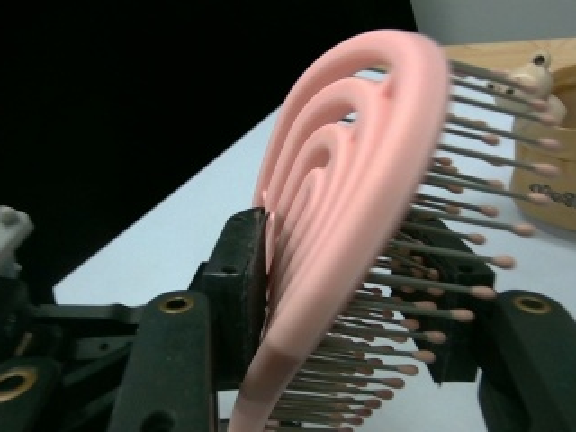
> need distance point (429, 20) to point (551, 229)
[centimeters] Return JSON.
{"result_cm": 159.9}
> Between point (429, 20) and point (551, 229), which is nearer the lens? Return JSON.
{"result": "point (551, 229)"}
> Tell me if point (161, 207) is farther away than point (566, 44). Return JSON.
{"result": true}
